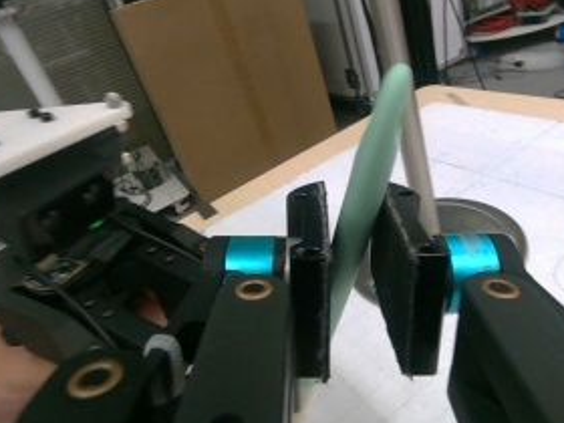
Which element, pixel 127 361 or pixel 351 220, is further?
pixel 351 220

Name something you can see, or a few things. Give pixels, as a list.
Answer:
- green handle [375, 131]

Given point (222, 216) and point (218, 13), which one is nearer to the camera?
point (222, 216)

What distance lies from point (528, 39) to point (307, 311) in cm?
320.0

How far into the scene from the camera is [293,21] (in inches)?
68.11

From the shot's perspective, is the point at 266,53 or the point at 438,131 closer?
the point at 438,131

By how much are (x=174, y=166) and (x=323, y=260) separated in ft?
7.746

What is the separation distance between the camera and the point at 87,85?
240.9 cm

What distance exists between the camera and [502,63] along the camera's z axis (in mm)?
2457

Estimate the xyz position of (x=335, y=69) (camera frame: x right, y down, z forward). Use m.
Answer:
(0.285, -0.752, 2.292)

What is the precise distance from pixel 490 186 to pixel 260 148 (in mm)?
1451

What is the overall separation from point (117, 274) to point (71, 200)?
0.038m

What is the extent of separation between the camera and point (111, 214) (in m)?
0.198

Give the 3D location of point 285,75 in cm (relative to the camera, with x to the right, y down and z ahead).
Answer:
(1.4, -55.5, 177.8)

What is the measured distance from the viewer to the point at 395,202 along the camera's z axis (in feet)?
0.311

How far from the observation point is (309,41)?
180.8 cm

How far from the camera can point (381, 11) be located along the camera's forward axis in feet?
0.902

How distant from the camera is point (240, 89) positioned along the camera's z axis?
1.699m
